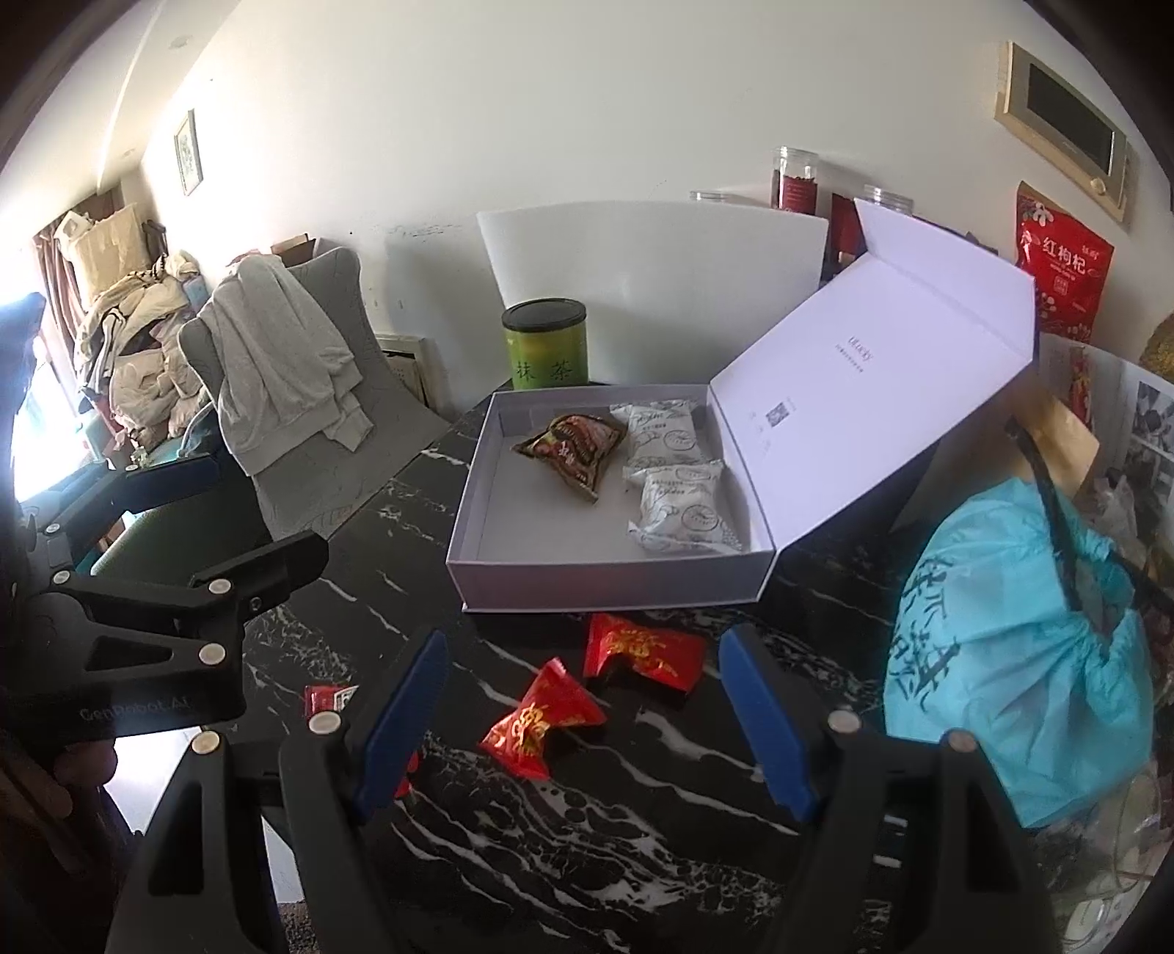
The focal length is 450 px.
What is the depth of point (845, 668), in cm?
27.1
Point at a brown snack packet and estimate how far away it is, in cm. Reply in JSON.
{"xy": [573, 448], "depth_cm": 39.6}
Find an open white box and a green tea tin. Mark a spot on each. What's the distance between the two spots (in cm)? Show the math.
Open white box: at (617, 588), depth ≈ 30.6 cm
Green tea tin: at (545, 342), depth ≈ 41.5 cm
Gap across the image ≈ 22.3 cm
Depth gap = 41.5 - 30.6 = 10.9 cm
Distance = sqrt(gap across the image^2 + depth gap^2) = sqrt(22.3^2 + 10.9^2) = 24.8 cm
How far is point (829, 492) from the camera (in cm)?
26.3
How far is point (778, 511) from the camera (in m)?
0.293
